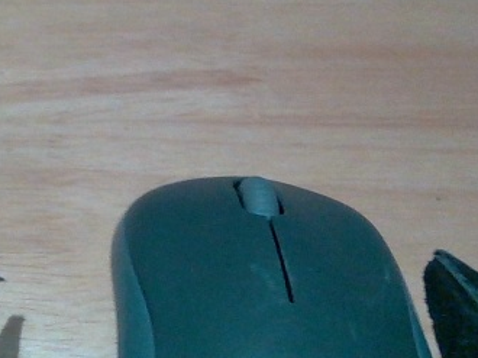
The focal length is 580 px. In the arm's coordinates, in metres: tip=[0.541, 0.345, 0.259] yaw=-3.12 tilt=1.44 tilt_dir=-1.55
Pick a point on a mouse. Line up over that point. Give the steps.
Mouse: pixel (274, 357)
Where the gripper would land: (202, 283)
Offset right in the picture: about 0.011 m
Offset up in the picture: about -0.014 m
Picture right, in the arm's axes = (cos(yaw), sin(yaw)) = (cos(-3.12), sin(-3.12)) = (-1.000, -0.022)
Picture up, in the arm's axes = (-sin(yaw), cos(yaw)) = (0.022, -1.000)
Move = offset right * picture right + offset up * picture up = 0.011 * (-1.000, -0.022) + (-0.014) * (0.022, -1.000) = (-0.011, 0.014) m
Goal = tip + move = (0.541, 0.345) + (-0.011, 0.014) = (0.530, 0.359) m
Distance to move = sqrt((-0.011)^2 + 0.014^2) = 0.018 m
Lined up before moving (within 0.02 m)? 0.018 < 0.02, so yes
